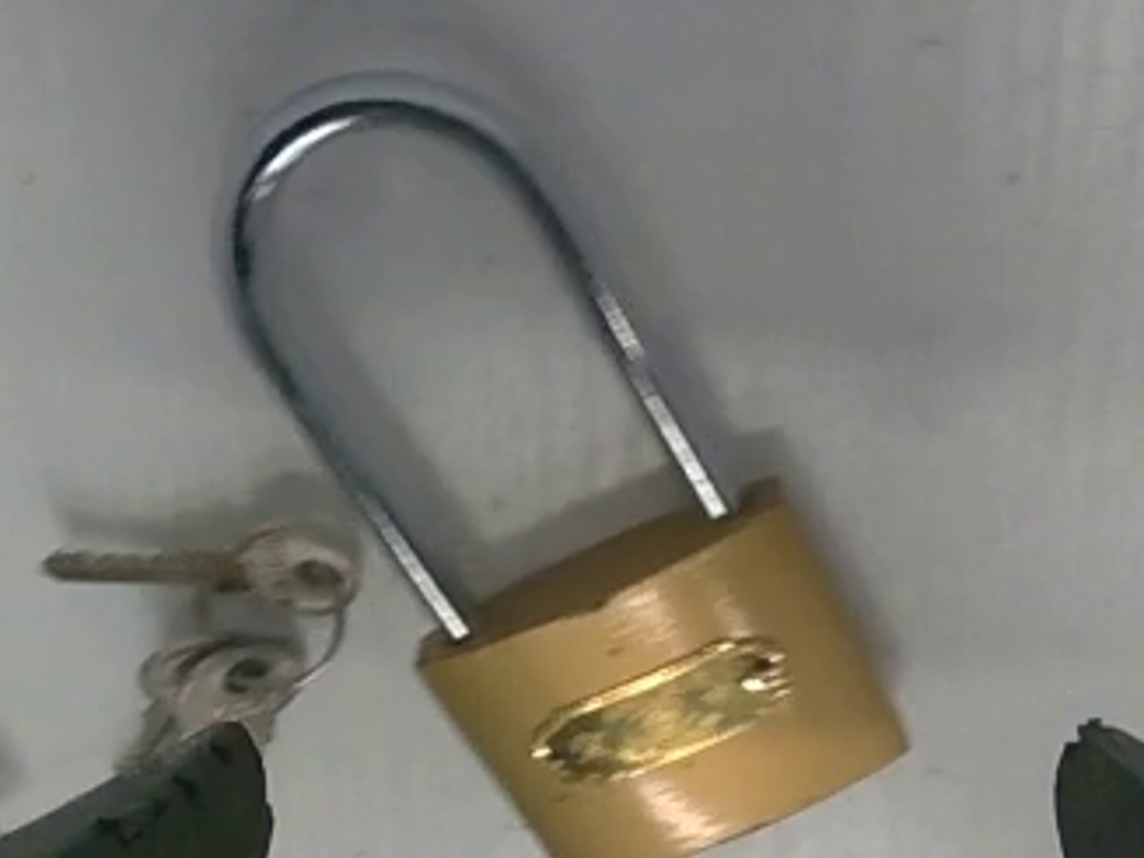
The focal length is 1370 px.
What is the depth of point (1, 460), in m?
0.188
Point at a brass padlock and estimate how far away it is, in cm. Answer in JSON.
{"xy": [659, 691], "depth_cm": 18.4}
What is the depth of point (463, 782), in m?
0.215
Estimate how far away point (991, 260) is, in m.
0.168
